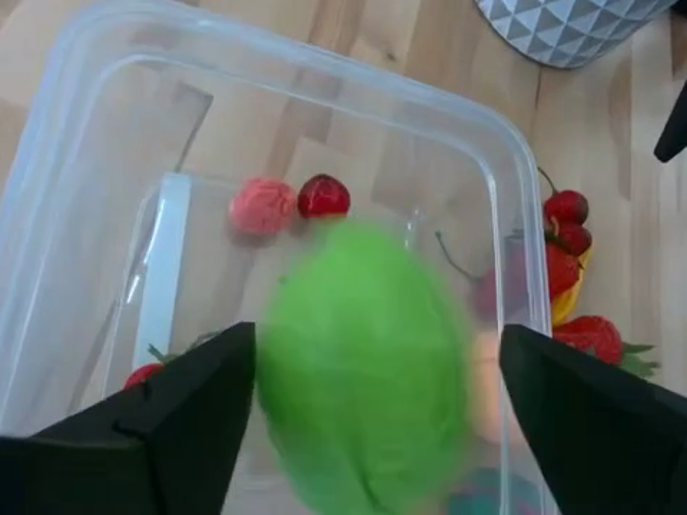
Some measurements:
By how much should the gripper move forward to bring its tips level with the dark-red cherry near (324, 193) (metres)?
Roughly 0.103 m.
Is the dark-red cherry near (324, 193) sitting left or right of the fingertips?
I'm going with left.
